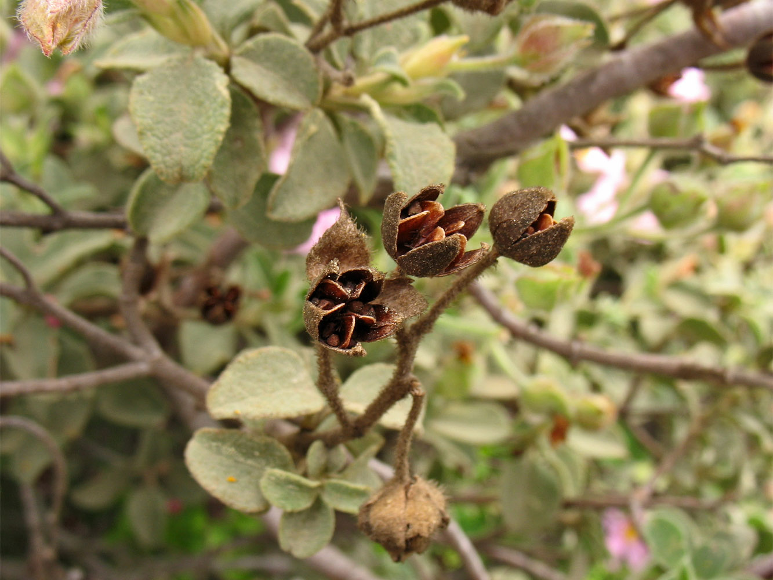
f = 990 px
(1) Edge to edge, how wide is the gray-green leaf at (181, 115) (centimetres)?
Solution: 1.1cm.
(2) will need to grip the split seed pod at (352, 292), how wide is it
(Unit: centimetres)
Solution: 1.0cm.
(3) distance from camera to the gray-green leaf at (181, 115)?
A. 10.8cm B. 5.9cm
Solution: A. 10.8cm
